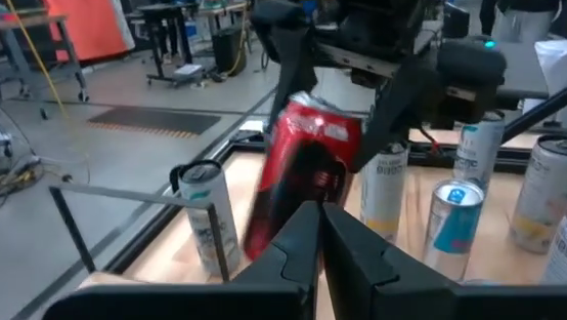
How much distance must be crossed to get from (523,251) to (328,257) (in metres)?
0.495

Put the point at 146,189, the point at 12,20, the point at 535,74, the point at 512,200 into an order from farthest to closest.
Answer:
the point at 12,20, the point at 146,189, the point at 535,74, the point at 512,200

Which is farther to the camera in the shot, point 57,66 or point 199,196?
point 57,66

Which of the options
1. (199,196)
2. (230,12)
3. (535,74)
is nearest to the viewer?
(199,196)

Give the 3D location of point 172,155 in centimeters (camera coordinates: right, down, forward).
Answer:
(-89.4, -3.7, 268.8)

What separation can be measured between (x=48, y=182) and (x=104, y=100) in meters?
1.883

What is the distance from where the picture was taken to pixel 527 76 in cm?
90.9

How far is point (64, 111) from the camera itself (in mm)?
3765

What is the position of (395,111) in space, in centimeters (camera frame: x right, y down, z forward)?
(7.2, -3.1, 21.1)

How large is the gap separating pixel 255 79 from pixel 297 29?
4199 millimetres

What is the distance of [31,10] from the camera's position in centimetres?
376.9

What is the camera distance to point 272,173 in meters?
0.215

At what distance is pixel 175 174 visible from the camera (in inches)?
26.65

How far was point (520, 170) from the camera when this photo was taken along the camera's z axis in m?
0.619

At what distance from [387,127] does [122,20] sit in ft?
19.633

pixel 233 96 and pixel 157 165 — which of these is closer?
pixel 157 165

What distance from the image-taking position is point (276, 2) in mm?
254

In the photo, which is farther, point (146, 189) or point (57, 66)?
point (57, 66)

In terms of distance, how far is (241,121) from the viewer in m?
3.167

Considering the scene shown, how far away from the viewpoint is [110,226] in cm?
196.5

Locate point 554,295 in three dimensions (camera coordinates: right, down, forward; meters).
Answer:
(0.029, 0.014, 0.034)

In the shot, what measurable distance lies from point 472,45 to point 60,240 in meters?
2.244

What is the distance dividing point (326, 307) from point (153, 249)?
0.935 ft
